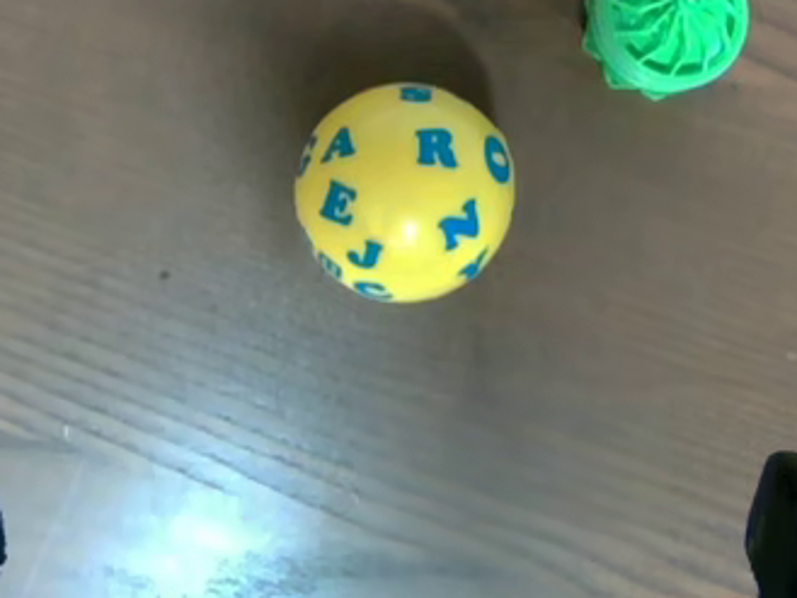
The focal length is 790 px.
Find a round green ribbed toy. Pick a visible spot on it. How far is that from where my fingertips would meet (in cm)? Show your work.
Where the fingertips would meet: at (357, 495), depth: about 9.5 cm
Round green ribbed toy: at (667, 6), depth: about 25.7 cm
Forward = object depth - fingertip depth = 25.7 - 9.5 = 16.2 cm
Right of the fingertips: about 10.0 cm
Down from the fingertips: about -10.3 cm
Straight-line distance = sqrt(forward^2 + right^2 + down^2) = sqrt(16.2^2 + 10.0^2 + (-10.3)^2) = 21.6 cm
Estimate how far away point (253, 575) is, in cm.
26.6
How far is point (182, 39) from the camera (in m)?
0.276
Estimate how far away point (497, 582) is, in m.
0.270
